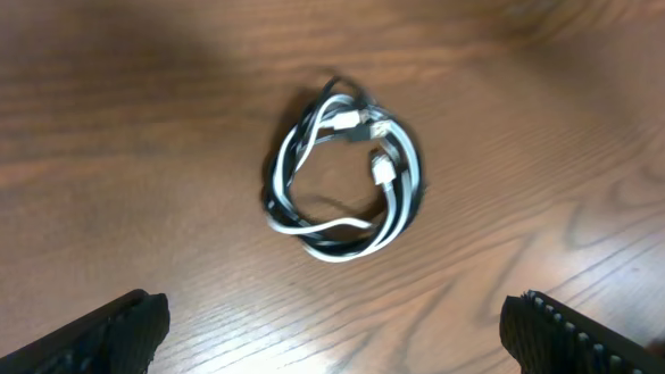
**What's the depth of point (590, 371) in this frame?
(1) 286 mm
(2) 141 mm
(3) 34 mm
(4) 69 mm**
4

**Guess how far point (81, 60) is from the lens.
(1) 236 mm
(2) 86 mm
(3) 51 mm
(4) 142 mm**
1

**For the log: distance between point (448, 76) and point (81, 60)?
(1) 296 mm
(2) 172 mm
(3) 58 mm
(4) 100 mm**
1

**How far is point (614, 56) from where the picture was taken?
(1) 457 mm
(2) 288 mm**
1

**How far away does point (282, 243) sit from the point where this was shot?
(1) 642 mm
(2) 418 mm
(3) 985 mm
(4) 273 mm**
4

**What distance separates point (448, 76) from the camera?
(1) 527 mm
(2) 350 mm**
2

